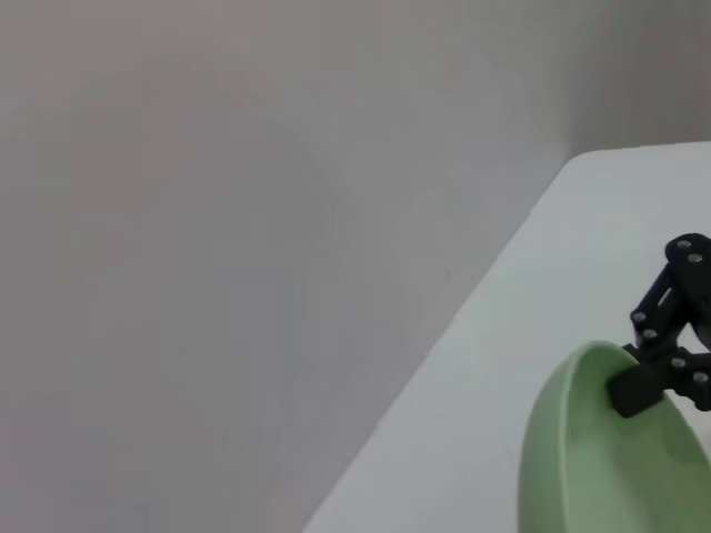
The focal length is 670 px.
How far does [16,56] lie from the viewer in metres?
0.388

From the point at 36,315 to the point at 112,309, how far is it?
0.048 meters

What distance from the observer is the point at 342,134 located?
588 millimetres

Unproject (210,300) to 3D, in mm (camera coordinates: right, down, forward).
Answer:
(-101, 23, 498)

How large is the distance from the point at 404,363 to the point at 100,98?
0.385m

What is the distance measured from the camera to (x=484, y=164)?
760 mm

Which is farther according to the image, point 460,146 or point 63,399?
point 460,146

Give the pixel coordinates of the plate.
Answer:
(606,468)

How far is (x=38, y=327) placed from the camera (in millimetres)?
410

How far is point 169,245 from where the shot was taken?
0.469m

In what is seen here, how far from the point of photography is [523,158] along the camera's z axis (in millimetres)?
822

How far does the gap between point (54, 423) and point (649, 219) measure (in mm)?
609

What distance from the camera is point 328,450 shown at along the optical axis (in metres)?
0.604

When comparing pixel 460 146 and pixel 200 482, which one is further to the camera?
pixel 460 146

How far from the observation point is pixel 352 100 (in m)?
0.594

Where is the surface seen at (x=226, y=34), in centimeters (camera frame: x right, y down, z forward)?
(-8.7, -16.8, 48.9)

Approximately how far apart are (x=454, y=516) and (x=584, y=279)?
0.968 feet
